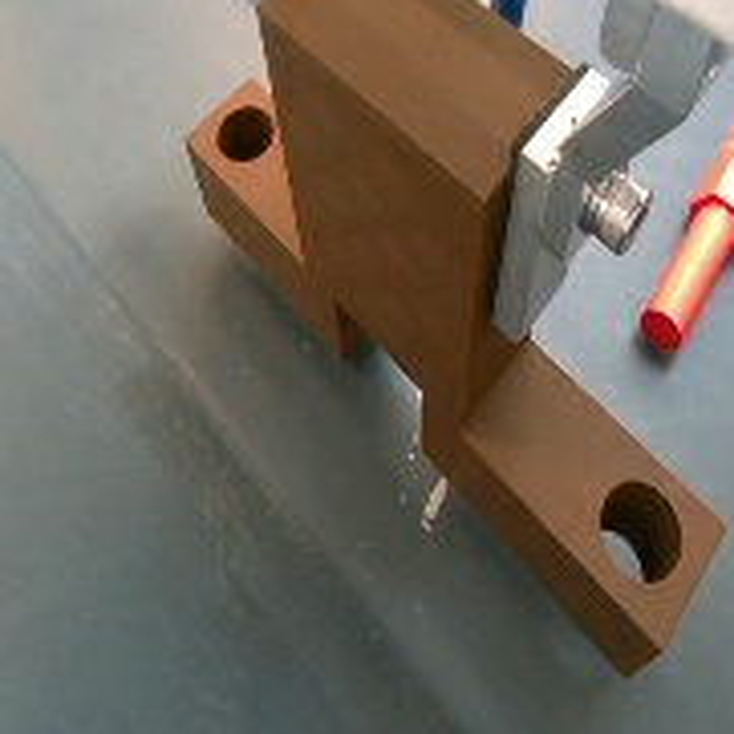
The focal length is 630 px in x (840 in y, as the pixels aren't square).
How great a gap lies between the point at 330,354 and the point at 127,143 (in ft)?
0.386

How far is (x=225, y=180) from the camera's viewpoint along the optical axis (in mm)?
206

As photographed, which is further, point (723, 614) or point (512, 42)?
point (723, 614)

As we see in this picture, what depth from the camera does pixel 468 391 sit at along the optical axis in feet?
0.507

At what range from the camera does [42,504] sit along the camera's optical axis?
0.516ft

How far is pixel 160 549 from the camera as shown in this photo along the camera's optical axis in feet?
0.544

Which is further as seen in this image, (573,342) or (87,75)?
(87,75)

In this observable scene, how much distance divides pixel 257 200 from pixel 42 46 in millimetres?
161

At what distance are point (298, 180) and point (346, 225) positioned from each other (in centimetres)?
1.8

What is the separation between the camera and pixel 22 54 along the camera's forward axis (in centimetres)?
28.7

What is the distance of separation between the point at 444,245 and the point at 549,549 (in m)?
0.074

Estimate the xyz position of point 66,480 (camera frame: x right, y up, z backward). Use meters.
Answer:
(-0.078, -0.022, -0.166)

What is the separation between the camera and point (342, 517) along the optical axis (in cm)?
20.8

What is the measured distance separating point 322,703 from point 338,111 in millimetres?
105

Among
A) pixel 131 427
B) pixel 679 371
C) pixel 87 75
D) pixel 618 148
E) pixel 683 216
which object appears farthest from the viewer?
pixel 87 75

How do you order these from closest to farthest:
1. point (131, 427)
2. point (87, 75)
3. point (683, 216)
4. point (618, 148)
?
point (618, 148) → point (131, 427) → point (683, 216) → point (87, 75)

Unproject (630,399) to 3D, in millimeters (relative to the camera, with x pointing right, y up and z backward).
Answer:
(92, -8, -219)

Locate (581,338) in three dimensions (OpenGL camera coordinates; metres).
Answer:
(0.078, 0.008, -0.228)

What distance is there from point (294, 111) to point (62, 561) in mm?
95

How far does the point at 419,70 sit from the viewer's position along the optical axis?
0.118 m

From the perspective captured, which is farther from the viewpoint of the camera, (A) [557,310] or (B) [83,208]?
(B) [83,208]

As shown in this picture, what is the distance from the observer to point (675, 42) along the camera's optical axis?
8.3 centimetres

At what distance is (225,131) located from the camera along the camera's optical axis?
0.717ft
